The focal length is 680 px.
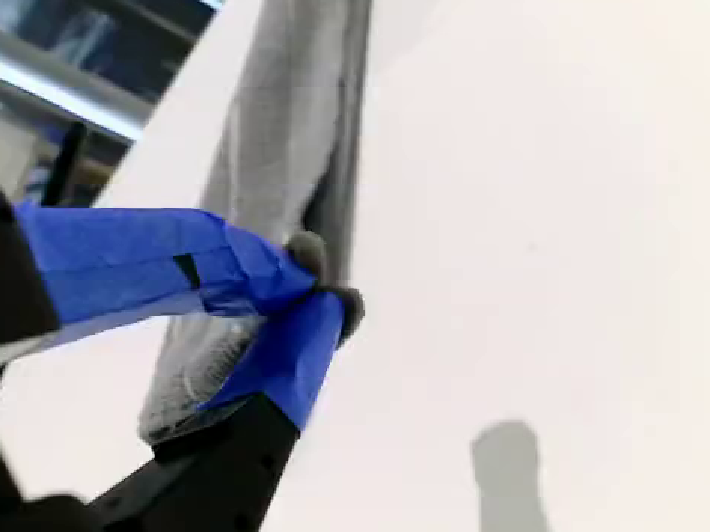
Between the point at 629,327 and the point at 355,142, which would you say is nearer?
the point at 629,327

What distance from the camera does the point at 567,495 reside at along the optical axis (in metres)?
0.145

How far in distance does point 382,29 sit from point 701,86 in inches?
6.46

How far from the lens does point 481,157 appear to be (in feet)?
0.670

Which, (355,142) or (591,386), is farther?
(355,142)

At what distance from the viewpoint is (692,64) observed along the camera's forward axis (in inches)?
6.04

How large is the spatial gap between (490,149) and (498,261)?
38mm

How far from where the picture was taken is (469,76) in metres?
0.224

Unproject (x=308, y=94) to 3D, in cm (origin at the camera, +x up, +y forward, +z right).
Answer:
(7.0, 27.5, -1.9)

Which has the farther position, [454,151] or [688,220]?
[454,151]

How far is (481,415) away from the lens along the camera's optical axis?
171mm

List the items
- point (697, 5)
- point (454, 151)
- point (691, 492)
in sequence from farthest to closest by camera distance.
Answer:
point (454, 151)
point (697, 5)
point (691, 492)

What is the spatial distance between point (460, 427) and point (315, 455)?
63 mm

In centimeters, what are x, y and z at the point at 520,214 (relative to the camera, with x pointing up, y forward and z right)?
(1.4, 18.3, 4.5)

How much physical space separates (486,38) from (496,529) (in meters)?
0.152

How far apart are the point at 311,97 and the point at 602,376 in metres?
0.173

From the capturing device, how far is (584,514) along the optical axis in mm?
140

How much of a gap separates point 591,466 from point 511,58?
12.6cm

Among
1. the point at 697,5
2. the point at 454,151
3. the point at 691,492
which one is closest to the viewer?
the point at 691,492

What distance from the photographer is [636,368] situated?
14.1 cm

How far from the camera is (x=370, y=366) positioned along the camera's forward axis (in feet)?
0.704

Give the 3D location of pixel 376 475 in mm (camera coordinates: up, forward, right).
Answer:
(-59, 195, 6)

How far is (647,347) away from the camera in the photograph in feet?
0.460
